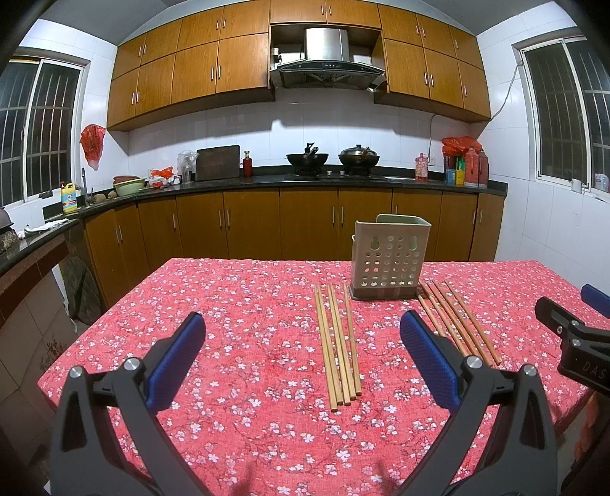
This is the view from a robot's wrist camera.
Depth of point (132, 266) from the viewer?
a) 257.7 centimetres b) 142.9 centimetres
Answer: b) 142.9 centimetres
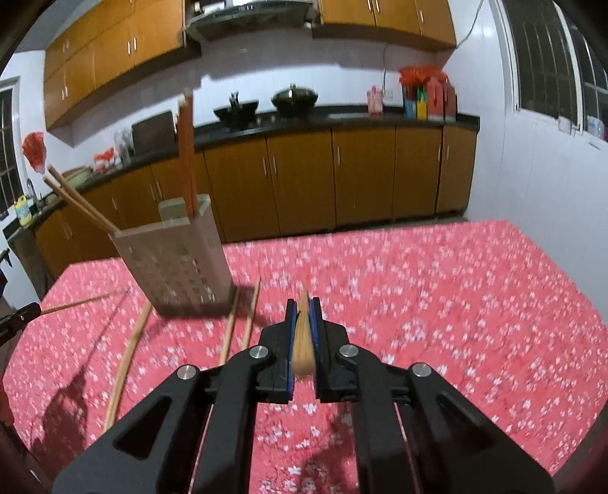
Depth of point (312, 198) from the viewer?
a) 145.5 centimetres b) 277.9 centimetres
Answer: a) 145.5 centimetres
